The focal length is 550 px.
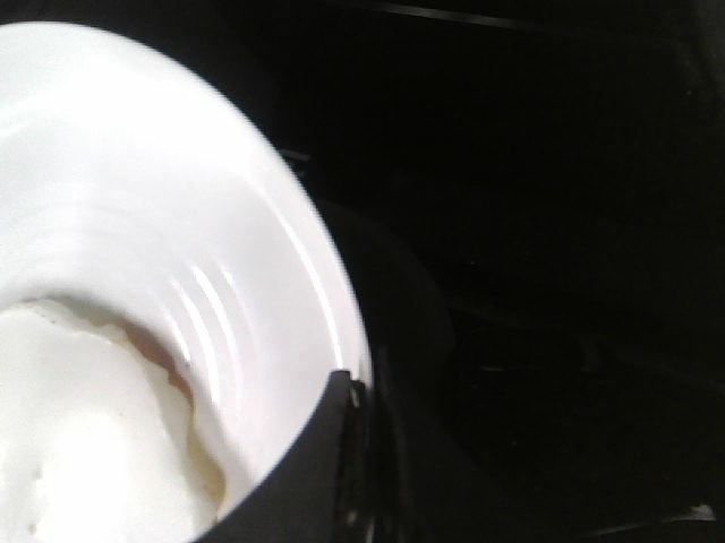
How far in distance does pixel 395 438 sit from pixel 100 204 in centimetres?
10.8

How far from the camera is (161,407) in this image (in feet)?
0.448

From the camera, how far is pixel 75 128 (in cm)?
14.5

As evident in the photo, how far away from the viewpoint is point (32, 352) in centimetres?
14.6

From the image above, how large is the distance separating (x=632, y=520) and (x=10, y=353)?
0.168 meters

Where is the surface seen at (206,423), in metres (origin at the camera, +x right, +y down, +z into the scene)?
(-0.040, 0.041, 0.139)

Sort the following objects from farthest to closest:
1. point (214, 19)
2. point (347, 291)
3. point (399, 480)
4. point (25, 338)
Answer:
point (214, 19) → point (25, 338) → point (347, 291) → point (399, 480)

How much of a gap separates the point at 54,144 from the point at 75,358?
0.056 m

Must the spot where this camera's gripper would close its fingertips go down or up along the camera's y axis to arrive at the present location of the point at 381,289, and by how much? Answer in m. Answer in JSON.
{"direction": "up", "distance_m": 0.023}

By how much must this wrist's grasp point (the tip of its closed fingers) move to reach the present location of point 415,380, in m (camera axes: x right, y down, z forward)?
(0.014, 0.004, 0.049)

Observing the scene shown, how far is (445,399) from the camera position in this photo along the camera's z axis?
163 millimetres

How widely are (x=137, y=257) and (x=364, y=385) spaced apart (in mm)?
76

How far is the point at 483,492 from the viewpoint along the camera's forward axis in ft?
0.232

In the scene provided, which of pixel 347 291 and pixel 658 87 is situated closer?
pixel 347 291

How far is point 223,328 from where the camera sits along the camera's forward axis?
141 mm

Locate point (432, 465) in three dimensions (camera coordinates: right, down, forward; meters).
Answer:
(0.009, 0.029, 0.077)

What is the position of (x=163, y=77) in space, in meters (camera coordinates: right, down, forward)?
(-0.049, -0.044, 0.134)

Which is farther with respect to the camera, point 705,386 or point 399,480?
point 705,386

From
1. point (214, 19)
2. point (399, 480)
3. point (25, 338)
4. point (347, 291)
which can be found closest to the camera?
point (399, 480)

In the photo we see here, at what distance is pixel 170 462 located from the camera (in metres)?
0.135

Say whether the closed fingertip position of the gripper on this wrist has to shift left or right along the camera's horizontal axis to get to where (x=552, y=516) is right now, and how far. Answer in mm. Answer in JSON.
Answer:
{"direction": "right", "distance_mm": 49}

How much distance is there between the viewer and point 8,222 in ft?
0.501

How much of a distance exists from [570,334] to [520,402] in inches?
0.93

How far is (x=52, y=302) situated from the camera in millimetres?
152

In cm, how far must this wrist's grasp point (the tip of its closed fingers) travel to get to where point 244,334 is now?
4.1

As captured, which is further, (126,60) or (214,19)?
(214,19)
